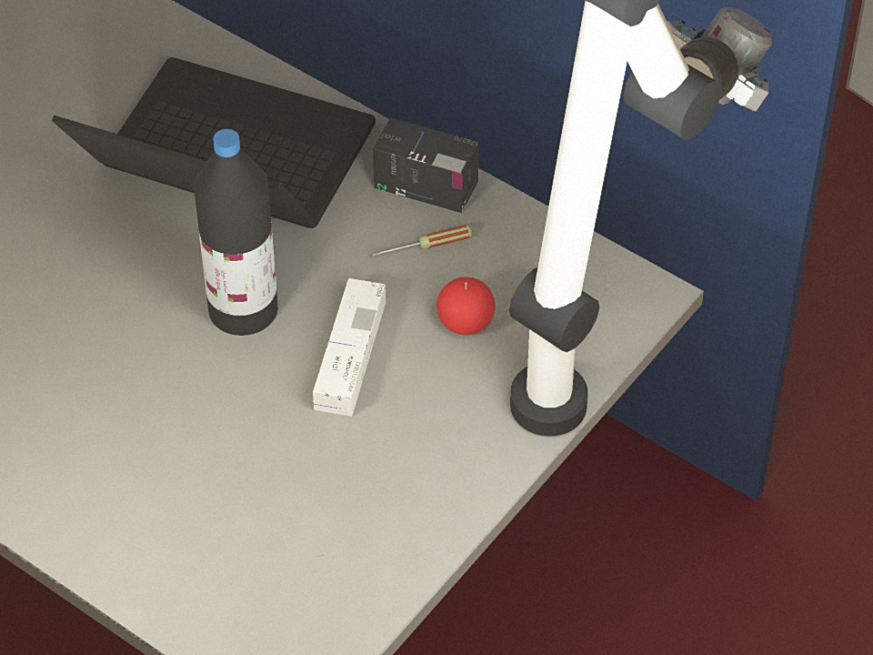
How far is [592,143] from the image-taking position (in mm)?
2557

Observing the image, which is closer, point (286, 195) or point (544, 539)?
point (286, 195)

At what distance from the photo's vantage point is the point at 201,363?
295.7cm

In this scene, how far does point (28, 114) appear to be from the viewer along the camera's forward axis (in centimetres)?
322.6

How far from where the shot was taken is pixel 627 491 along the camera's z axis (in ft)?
12.303

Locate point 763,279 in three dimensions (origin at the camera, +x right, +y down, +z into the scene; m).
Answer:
(0.461, -0.067, 3.365)

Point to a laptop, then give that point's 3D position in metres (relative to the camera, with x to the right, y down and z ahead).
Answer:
[265, 125], at (-0.230, -0.270, 3.196)

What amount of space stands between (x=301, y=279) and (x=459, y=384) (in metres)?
0.262

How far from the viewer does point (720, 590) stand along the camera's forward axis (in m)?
3.634

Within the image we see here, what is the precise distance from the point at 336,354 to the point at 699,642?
3.102 feet

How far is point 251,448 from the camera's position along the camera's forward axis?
9.433 feet

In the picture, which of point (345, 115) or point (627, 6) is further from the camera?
point (345, 115)

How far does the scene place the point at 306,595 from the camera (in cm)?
274.4

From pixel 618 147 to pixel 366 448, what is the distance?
0.727 metres

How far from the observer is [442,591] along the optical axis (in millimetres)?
2763

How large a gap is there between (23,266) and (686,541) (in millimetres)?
1187

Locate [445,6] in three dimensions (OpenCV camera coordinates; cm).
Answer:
(1.2, -45.9, 341.7)
